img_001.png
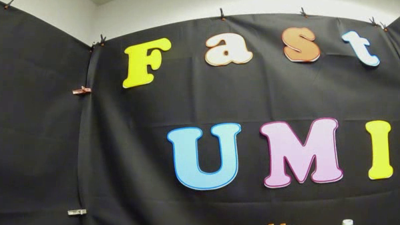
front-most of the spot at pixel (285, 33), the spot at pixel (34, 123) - the spot at pixel (34, 123)
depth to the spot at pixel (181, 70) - 42.7 in
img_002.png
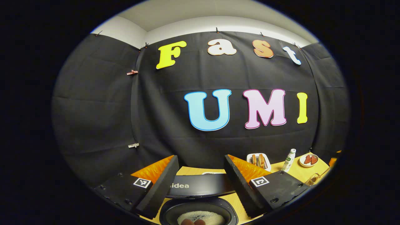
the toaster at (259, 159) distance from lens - 16.4 in
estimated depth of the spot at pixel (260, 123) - 23.9 in
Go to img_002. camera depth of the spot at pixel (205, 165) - 26.3 in
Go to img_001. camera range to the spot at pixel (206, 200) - 32.5 in
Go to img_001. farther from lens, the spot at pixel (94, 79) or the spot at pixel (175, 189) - the spot at pixel (94, 79)
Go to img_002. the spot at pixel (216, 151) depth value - 25.9 in
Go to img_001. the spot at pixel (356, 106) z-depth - 32.4 in
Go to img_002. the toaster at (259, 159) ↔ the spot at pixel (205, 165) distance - 16.2 in
